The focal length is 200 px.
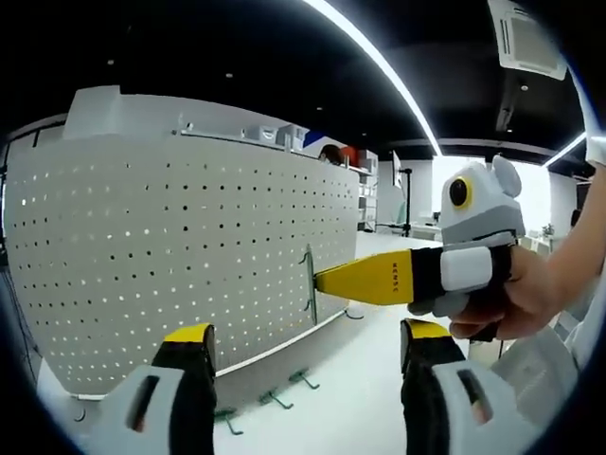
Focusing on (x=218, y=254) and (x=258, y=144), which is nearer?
(x=218, y=254)

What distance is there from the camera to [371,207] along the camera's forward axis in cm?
449.0

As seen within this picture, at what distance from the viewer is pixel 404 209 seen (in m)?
2.084

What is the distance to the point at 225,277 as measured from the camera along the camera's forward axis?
265 millimetres

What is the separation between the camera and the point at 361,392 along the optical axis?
9.35 inches

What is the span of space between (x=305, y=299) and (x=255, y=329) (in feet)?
0.408

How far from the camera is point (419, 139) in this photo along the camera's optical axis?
3.937 metres

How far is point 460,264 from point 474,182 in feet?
0.272

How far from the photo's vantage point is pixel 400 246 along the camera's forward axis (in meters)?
1.368

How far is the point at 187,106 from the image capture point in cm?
198.3

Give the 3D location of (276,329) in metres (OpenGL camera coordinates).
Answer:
(-0.056, -0.184, -0.345)

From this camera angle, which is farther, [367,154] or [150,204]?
[367,154]

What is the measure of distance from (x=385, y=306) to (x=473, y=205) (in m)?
0.497

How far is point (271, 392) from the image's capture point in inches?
9.39

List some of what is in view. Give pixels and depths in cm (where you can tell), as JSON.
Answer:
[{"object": "white perforated mounting plate", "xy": [171, 237], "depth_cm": 20.4}, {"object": "thin green hook", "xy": [311, 282]}, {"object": "table", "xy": [359, 379], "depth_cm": 27.0}]

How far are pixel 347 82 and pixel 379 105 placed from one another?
0.858 m

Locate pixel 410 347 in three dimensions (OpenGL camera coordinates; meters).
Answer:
(0.050, -0.055, -0.074)

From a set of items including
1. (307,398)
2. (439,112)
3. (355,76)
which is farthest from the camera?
(439,112)
